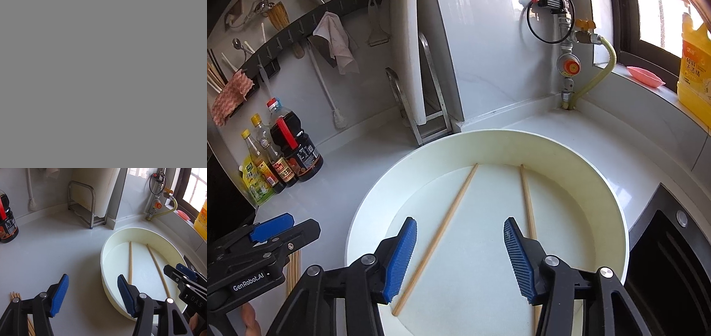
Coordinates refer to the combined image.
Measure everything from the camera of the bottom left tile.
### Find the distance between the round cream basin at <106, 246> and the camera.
about 24.1 cm

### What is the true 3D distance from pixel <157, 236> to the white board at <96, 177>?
about 29.2 cm

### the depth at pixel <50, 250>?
about 28.5 cm

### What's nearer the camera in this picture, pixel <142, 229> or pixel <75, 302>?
pixel <75, 302>

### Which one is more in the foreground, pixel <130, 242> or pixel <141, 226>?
pixel <130, 242>

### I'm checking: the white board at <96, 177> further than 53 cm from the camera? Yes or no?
no

